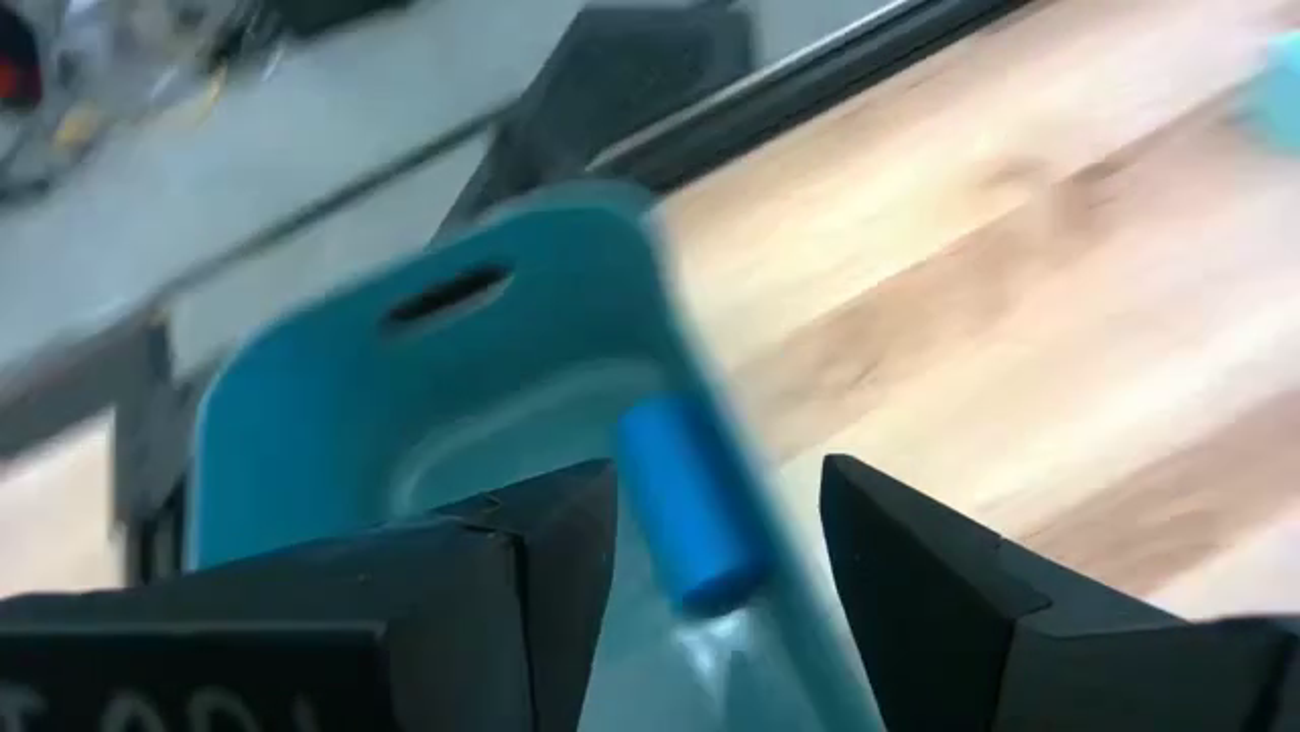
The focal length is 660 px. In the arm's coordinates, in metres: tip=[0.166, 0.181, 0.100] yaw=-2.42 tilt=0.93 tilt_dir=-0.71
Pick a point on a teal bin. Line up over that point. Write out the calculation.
Teal bin: pixel (453, 379)
Spot straight below the gripper: (759, 626)
Offset right in the picture ≈ -0.102 m
Offset up in the picture ≈ 0.085 m
Picture right, in the arm's axes = (cos(yaw), sin(yaw)) = (cos(-2.42), sin(-2.42)) = (-0.751, -0.661)
Picture up, in the arm's axes = (-sin(yaw), cos(yaw)) = (0.661, -0.751)
Move = offset right × picture right + offset up × picture up = -0.102 × (-0.751, -0.661) + 0.085 × (0.661, -0.751) = (0.133, 0.004) m
New position = tip + move = (0.166, 0.181) + (0.133, 0.004) = (0.299, 0.185) m
Length of the move = √(0.133² + 0.004²) = 0.133 m
Lined up before moving (within 0.02 m)? 0.133 ≥ 0.02, so no
